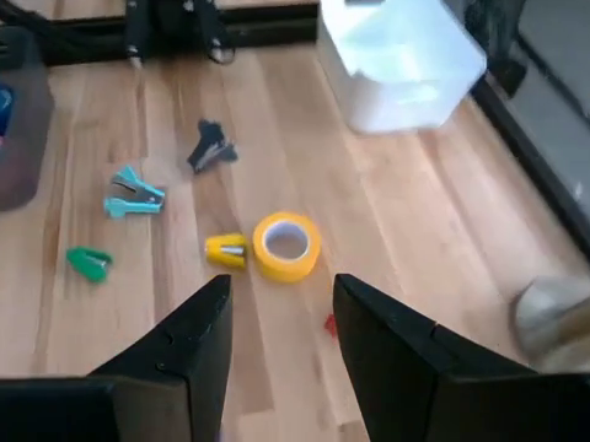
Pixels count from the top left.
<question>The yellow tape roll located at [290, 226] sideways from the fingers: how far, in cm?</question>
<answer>2.5 centimeters to the right</answer>
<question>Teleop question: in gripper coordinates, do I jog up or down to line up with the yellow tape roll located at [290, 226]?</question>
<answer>down</answer>
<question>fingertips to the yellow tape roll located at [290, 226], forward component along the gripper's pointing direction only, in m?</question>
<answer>0.245 meters</answer>
